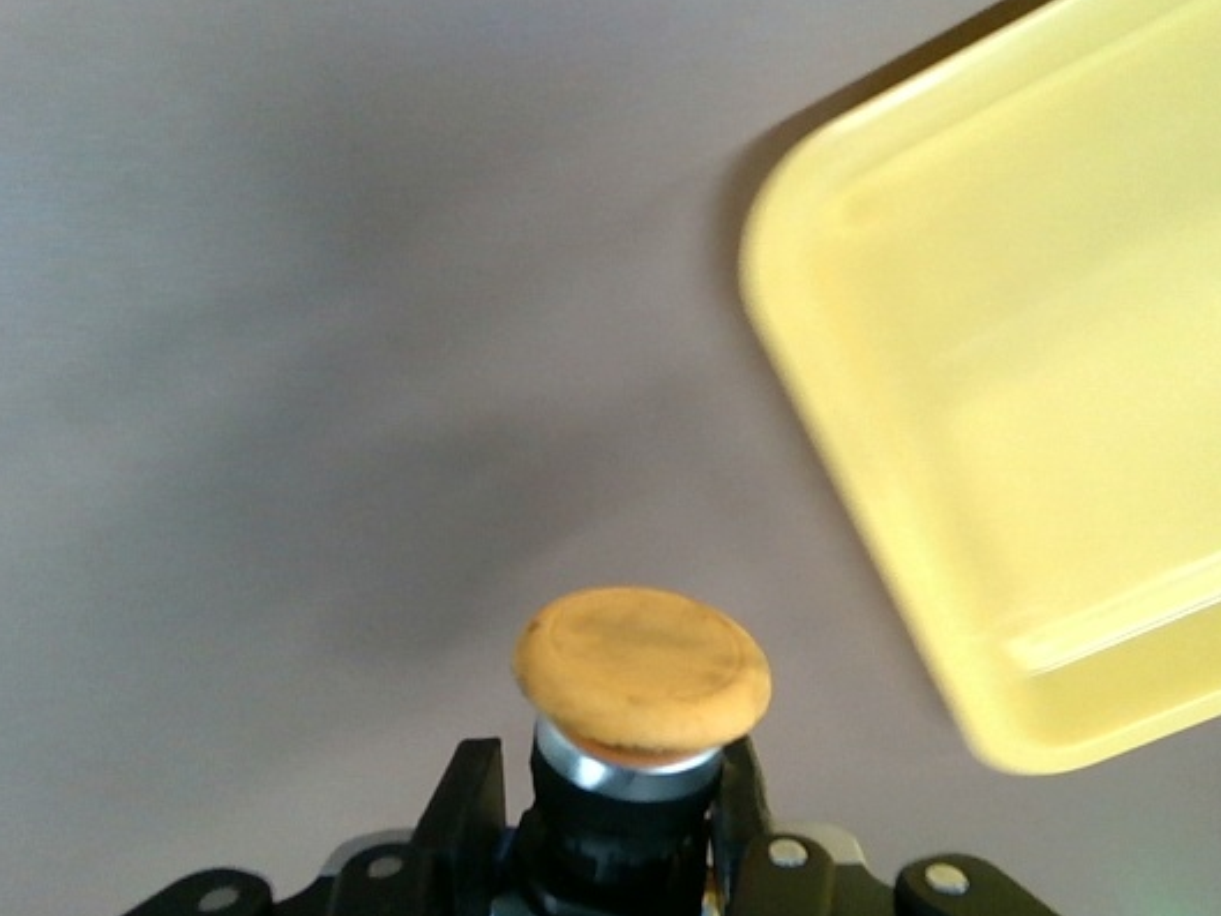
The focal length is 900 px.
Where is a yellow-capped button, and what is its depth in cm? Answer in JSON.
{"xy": [640, 672], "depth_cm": 12.9}
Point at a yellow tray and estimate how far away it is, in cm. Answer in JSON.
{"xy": [1074, 686], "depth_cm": 33.9}
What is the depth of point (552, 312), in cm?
25.1
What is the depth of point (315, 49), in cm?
21.1
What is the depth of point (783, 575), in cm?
30.9
